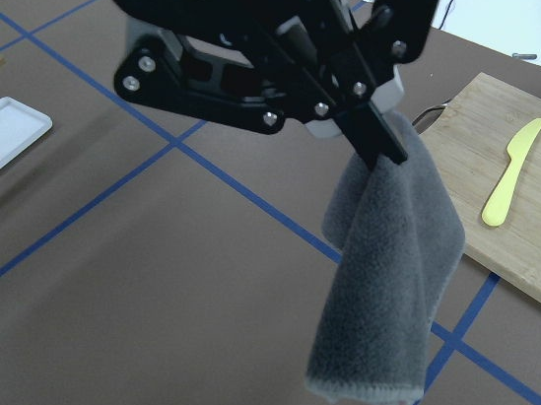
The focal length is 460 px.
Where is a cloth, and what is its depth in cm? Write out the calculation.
Pixel: (392, 220)
Edge pixels: (368, 402), (410, 124)
Apparent size = √((410 − 368)² + (402 − 124)²) = 281 px
Physical size ≈ 12.3 cm
Depth = focal length × physical size / apparent size = 460 × 12.3 / 281 = 20.1 cm
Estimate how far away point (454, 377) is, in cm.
39.1
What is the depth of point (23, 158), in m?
0.588
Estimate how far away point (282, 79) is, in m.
0.157
